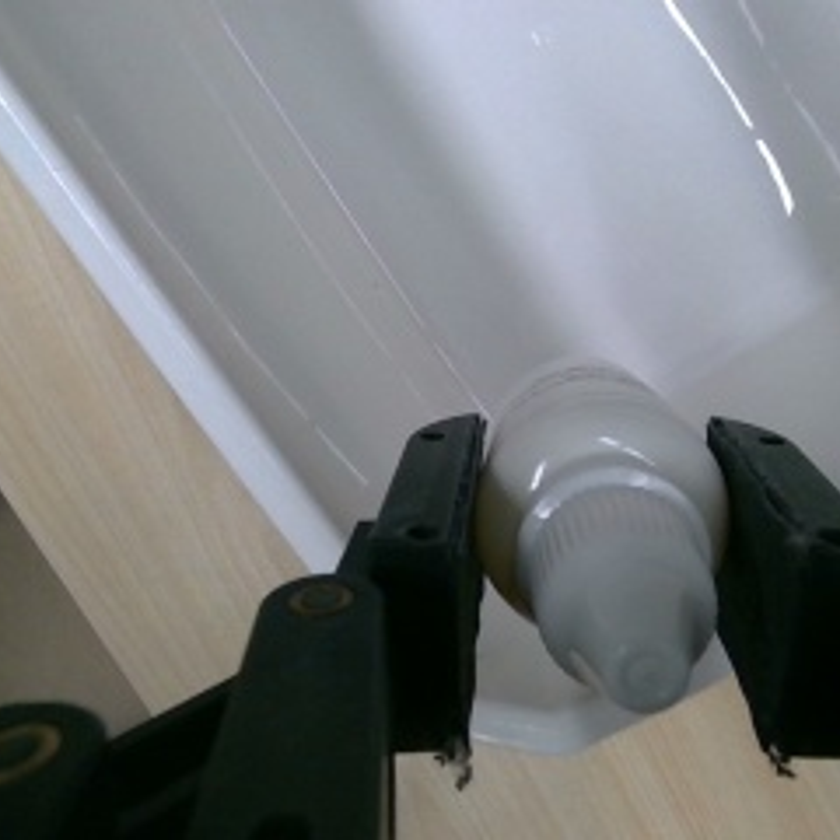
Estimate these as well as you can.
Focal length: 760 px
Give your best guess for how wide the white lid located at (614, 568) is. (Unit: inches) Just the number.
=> 0.8
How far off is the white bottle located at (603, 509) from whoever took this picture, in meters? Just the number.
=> 0.079
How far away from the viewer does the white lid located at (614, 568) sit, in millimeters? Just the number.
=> 73
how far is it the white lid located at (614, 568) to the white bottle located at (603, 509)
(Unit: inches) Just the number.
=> 0.3
